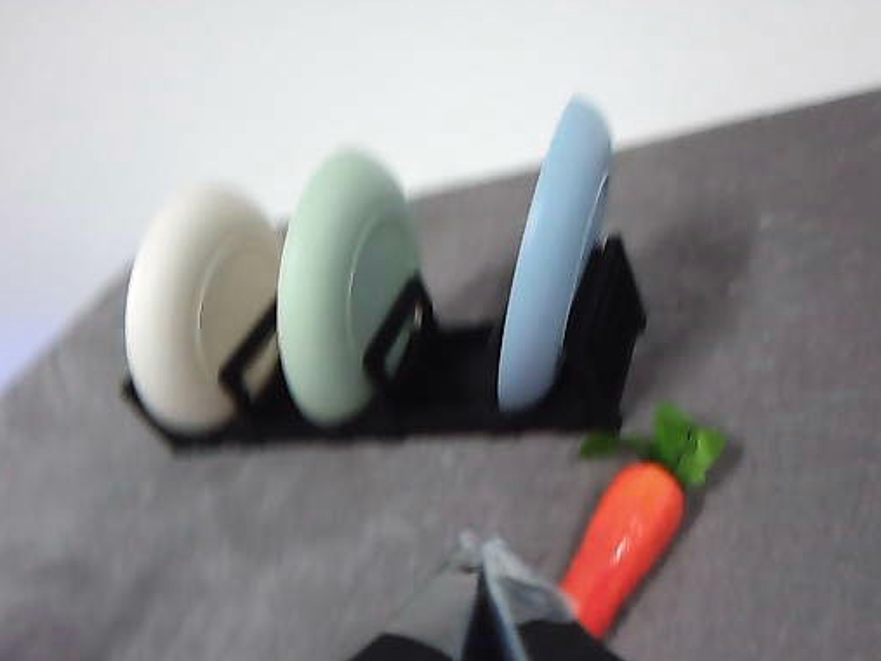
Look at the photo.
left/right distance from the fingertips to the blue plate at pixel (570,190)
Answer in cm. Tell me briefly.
Best guess: 4.6 cm to the right.
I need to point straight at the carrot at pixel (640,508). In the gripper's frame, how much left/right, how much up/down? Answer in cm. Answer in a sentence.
The gripper should go 8.3 cm to the right and 12.4 cm down.
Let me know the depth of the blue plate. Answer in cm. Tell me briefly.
Estimated at 40.0 cm.
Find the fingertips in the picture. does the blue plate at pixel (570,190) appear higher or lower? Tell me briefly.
The blue plate at pixel (570,190) is higher in the picture.
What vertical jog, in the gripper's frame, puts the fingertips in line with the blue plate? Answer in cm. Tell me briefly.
Roughly 3.2 cm up.
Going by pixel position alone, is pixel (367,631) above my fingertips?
No.
